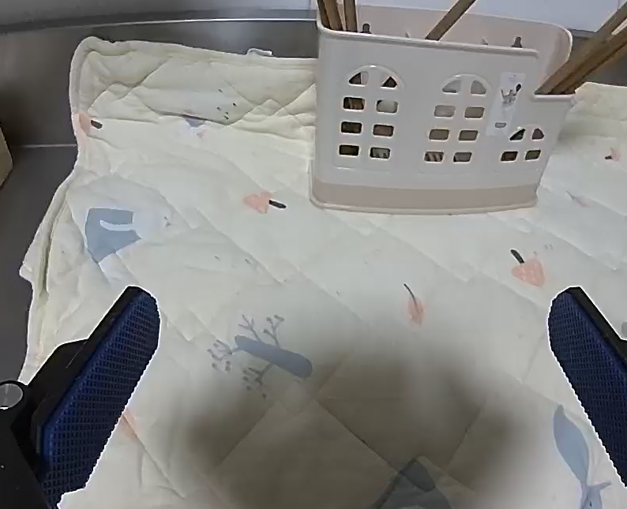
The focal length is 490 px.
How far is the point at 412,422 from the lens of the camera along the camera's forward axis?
0.826 ft

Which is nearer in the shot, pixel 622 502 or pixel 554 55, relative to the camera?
pixel 622 502

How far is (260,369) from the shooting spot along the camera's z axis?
27.3cm

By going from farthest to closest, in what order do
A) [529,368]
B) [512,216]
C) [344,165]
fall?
[512,216]
[344,165]
[529,368]

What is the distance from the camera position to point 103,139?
385 mm

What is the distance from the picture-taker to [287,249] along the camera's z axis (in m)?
0.34

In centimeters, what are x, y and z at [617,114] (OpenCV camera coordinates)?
(33.2, -13.9, 44.0)

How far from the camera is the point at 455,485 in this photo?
0.22 meters

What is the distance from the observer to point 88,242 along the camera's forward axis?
1.044 ft

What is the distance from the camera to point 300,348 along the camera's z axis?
0.935ft

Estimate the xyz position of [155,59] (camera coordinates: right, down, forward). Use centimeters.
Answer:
(-13.1, -15.3, 35.9)

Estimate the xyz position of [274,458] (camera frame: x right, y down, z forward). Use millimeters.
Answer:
(-21, 106, 235)

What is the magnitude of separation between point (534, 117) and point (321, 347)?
219 mm

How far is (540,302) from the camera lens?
0.31 m

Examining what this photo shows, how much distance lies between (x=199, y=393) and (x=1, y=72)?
0.35 m

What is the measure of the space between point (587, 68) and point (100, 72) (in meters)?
0.38

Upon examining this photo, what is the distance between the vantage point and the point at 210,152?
1.304 ft

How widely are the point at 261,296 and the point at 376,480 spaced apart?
137mm

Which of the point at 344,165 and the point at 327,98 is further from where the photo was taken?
the point at 344,165

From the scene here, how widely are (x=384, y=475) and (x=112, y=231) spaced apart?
0.24 meters

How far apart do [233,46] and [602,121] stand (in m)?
0.39

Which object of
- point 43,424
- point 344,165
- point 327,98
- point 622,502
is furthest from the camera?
point 344,165

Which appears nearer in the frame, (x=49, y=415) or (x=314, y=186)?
(x=49, y=415)
